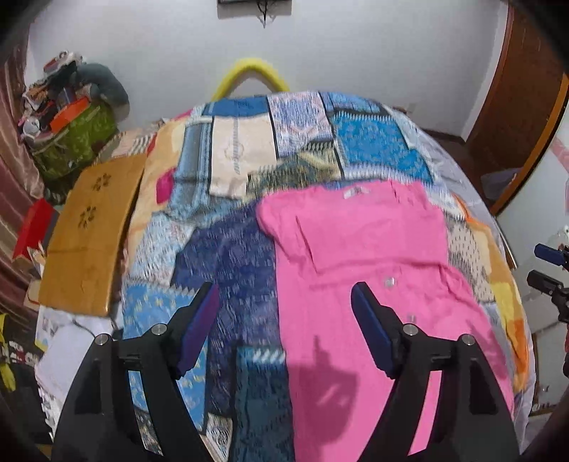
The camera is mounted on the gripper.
How long would a straight line from pixel <320, 145> to pixel <157, 107> be?
(A) 195.7 inches
(B) 51.1 inches
(C) 100.0 inches
(D) 26.1 inches
(B) 51.1 inches
I need to know which of pixel <169, 337> and pixel <323, 208> is farther from the camera.
(A) pixel <323, 208>
(B) pixel <169, 337>
(A) pixel <323, 208>
what is distance of pixel <447, 328> to the camera
(A) 8.4 inches
(B) 14.5 inches
(A) 8.4 inches
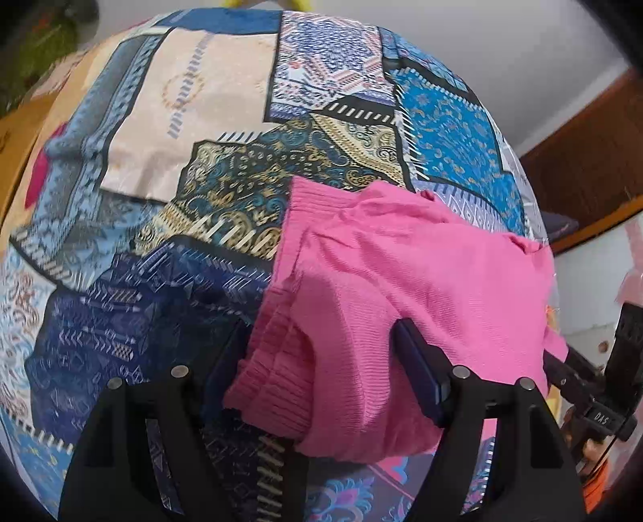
How long would a straight line from pixel <294, 410> to pixel <376, 65> be?
(A) 6.3 inches
(B) 16.5 inches
(C) 10.2 inches
(B) 16.5 inches
I need to know which of pixel <366, 115> and pixel <468, 374> is farther from the camera.
(A) pixel <366, 115>
(B) pixel <468, 374>
(A) pixel <366, 115>
what is distance of pixel <332, 437> to the camera
(A) 4.6 inches
(B) 2.3 inches
(C) 3.2 inches
(C) 3.2 inches
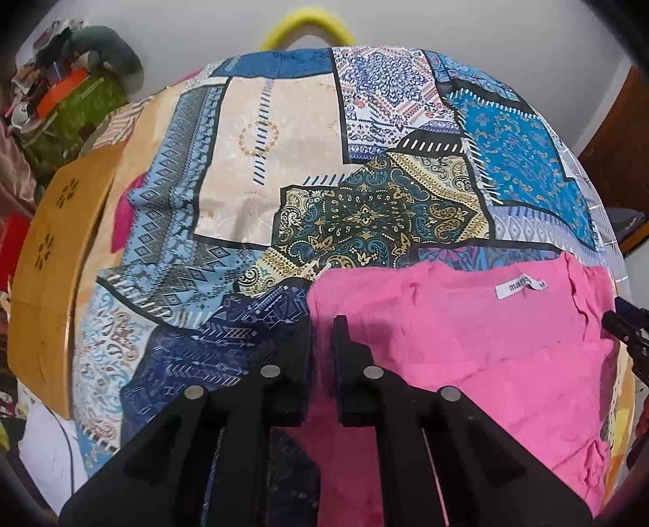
How long would a straight line from pixel <284, 142> to pixel <328, 204> be?
(A) 7.3 inches
(B) 19.5 inches
(C) 4.5 inches
(D) 12.0 inches
(C) 4.5 inches
I need to know which of pixel <274, 131> and pixel <137, 230> is farther from the camera.
(A) pixel <137, 230>
(B) pixel <274, 131>
(B) pixel <274, 131>
what is distance of pixel <284, 142> to the camera
(A) 11.0 inches
(B) 16.0 inches
(A) 11.0 inches
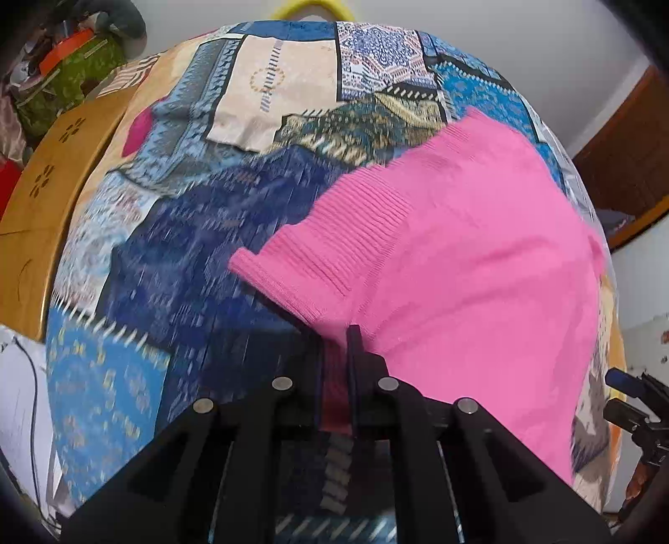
How long would a straight line from pixel <404, 411> to pixel <322, 309> be?
(A) 1.7 inches
(B) 1.2 inches
(C) 2.5 inches
(C) 2.5 inches
I need to know which of pixel <511, 243> and pixel <246, 416> is farther from the camera.
(A) pixel <511, 243>
(B) pixel <246, 416>
(A) pixel <511, 243>
what is distance of pixel <404, 411> to the camera
(A) 5.1 inches
(B) 2.5 inches
(C) 10.2 inches
(B) 2.5 inches
